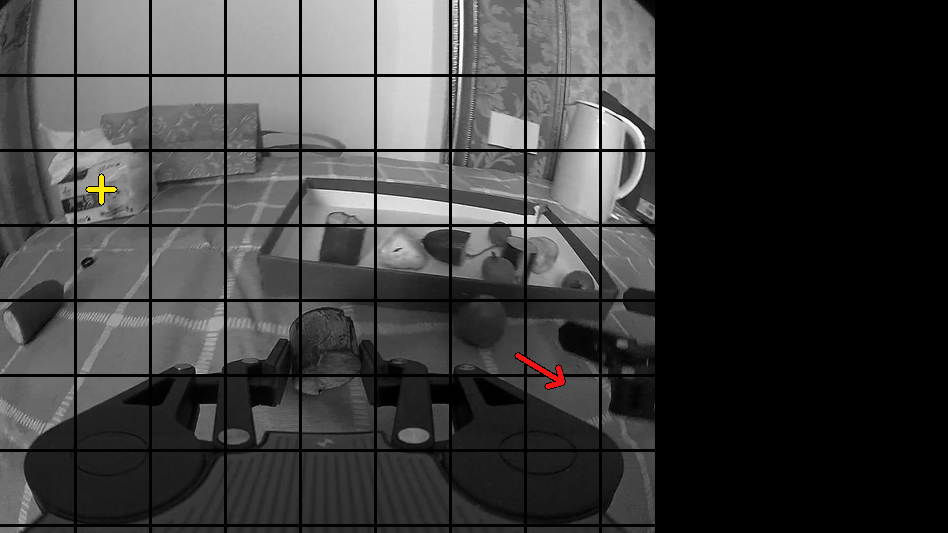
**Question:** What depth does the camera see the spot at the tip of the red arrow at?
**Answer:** ~15 centimetres

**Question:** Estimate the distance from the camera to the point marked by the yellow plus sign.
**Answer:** ~32 centimetres

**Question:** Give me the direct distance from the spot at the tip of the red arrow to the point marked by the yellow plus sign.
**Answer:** ~52 centimetres

